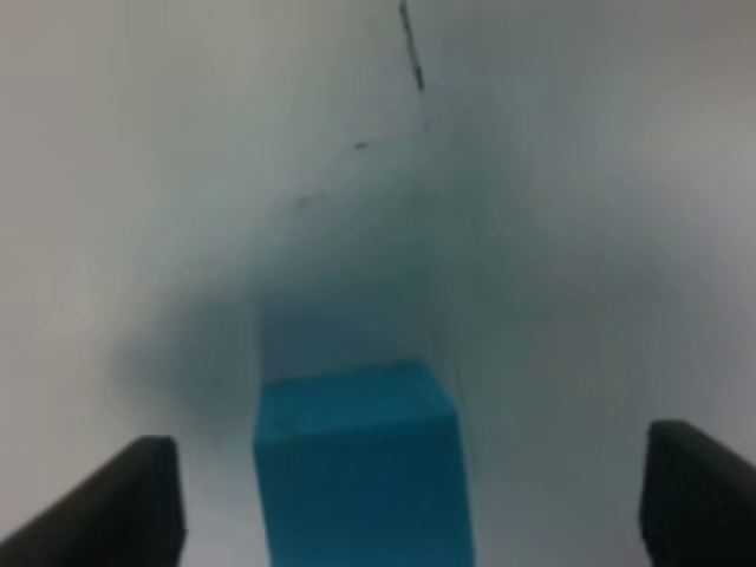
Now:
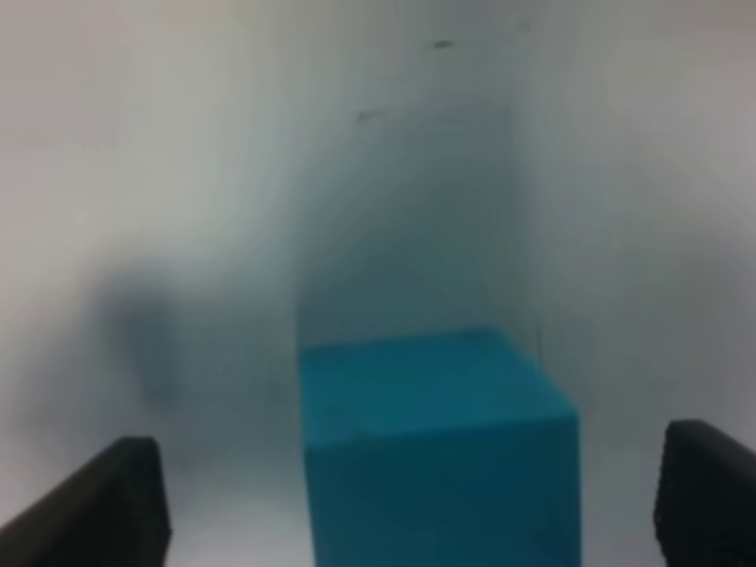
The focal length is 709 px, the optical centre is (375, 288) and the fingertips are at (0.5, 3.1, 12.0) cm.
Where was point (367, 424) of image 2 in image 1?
[303, 428]
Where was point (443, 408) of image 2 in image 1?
[362, 415]
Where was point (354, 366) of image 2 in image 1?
[303, 392]
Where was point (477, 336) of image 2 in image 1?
[406, 370]
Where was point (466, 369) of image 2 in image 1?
[388, 391]
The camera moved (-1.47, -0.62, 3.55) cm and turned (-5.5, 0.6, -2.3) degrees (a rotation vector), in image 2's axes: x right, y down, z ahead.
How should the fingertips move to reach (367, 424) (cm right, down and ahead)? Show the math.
In image 1: (303, 428)
Lens distortion: small
Corrected for the turn = (303, 428) rotated by (5.5, -0.6, 2.3) degrees = (292, 355)
Shift in x = 292 − 367 = -75 px
Pixels from centre = 292 − 375 = -83 px
Depth = (focal length × move right − pixels from centre × move ahead) / shift = (709 × (-1.47) − (-83) × 3.55) / (-75) = (-1042.23 − (-294.65)) / (-75) = -747.58 / (-75) = 10.0 cm
Right of the camera = (x − centre x) × depth / focal length = (367 − 375) × 10.0 / 709 = -0.1 cm
Down from the camera = (y − centre y) × depth / focal length = (424 − 288) × 10.0 / 709 = 1.9 cm
Offset = (right, down, depth) − fingertips = (-0.1, 1.9, 10.0) − (0.5, 3.1, 12.0) = (-0.6, -1.2, -2.0) cm
Would the fingertips close on that exact spot? no
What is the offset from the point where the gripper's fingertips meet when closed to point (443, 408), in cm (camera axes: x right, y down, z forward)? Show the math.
In image 1: (362, 415)
Lens distortion: small
Corrected for the turn = (362, 415) rotated by (5.5, -0.6, 2.3) degrees = (351, 345)
Shift in x = 351 − 443 = -92 px
Pixels from centre = 351 − 375 = -24 px
Depth = (focal length × move right − pixels from centre × move ahead) / shift = (709 × (-1.47) − (-24) × 3.55) / (-92) = (-1042.23 − (-85.2)) / (-92) = -957.03 / (-92) = 10.4 cm
Right of the camera = (x − centre x) × depth / focal length = (443 − 375) × 10.4 / 709 = 1.0 cm
Down from the camera = (y − centre y) × depth / focal length = (408 − 288) × 10.4 / 709 = 1.8 cm
Offset = (right, down, depth) − fingertips = (1.0, 1.8, 10.4) − (0.5, 3.1, 12.0) = (0.5, -1.3, -1.6) cm
Would the fingertips close on that exact spot? no
